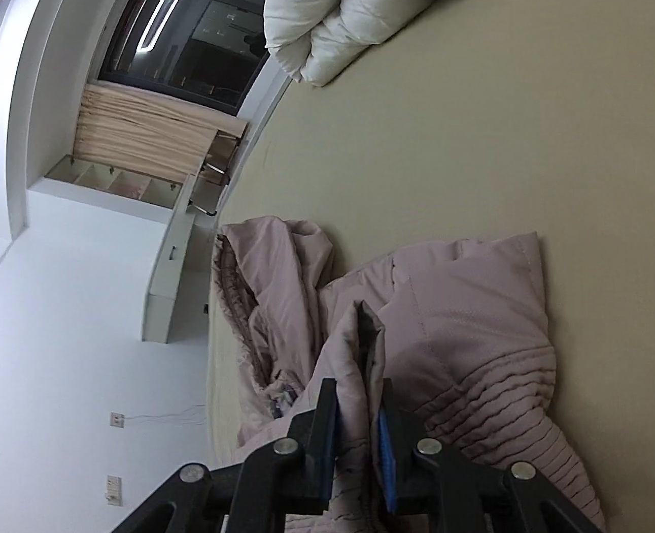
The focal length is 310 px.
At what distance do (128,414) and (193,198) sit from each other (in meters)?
1.585

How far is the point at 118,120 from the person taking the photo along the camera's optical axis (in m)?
2.052

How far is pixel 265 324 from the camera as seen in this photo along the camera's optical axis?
1.318 ft

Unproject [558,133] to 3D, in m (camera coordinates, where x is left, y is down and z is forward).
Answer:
(-0.150, -0.096, 0.153)

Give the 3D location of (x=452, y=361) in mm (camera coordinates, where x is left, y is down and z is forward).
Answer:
(-60, 45, 137)

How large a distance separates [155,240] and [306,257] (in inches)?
86.74

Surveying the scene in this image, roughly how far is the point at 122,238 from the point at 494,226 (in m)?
2.484

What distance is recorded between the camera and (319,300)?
28.8 cm

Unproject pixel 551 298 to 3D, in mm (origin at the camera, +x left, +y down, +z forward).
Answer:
(-120, 14, 136)

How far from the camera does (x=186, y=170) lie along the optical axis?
251.8cm

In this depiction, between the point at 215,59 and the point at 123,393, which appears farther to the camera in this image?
the point at 215,59

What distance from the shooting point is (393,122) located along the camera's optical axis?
34.9cm

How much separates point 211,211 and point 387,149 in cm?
214.8

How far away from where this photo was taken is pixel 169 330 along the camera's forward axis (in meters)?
1.930

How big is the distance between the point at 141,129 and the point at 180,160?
0.498 m

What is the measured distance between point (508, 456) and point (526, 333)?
0.059 m

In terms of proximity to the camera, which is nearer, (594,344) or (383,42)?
(594,344)

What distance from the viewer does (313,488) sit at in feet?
0.202

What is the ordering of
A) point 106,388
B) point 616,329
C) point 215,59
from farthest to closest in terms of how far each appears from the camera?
point 215,59
point 106,388
point 616,329

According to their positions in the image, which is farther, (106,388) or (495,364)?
(106,388)

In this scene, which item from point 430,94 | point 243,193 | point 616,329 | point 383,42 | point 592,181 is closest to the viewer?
point 616,329

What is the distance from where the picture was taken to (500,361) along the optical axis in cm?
12.0

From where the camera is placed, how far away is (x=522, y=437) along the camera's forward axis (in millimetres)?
100
